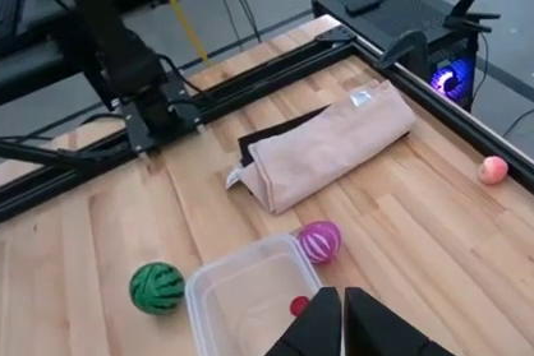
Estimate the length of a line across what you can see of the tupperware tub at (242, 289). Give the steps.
True size ≈ 12.2 cm
Edges: (196, 338), (312, 268)
Apparent size = √((312 − 196)² + (338 − 268)²) = 135 px
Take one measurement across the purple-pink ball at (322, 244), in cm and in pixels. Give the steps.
True size ≈ 4.5 cm
Edges: (312, 223), (330, 259)
Apparent size = √((330 − 312)² + (259 − 223)²) = 40 px
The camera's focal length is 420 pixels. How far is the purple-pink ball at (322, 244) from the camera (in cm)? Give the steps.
Depth = focal length × true size ÷ apparent size = 420 × 4.5 ÷ 40 = 47.2 cm
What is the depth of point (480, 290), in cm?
42.9
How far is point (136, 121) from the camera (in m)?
0.718
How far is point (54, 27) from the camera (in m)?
0.907
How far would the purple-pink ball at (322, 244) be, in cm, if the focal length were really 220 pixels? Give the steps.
Depth = focal length × true size ÷ apparent size = 220 × 4.5 ÷ 40 = 24.8 cm
